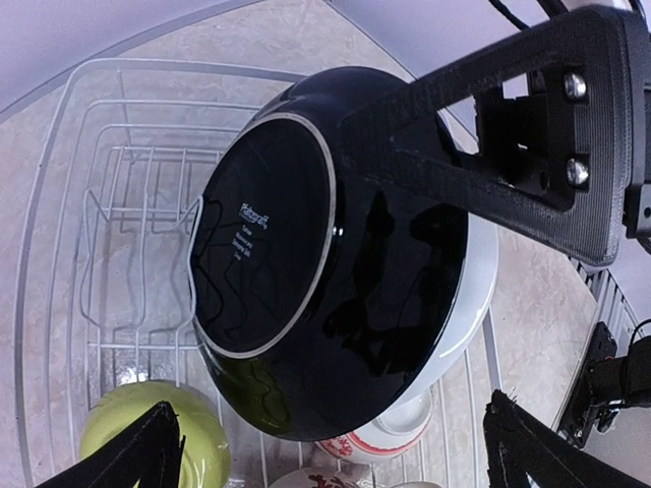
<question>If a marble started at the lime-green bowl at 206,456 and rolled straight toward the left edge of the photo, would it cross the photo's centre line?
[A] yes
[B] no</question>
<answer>B</answer>
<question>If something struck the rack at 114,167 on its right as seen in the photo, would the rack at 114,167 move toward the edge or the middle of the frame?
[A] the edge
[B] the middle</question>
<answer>A</answer>
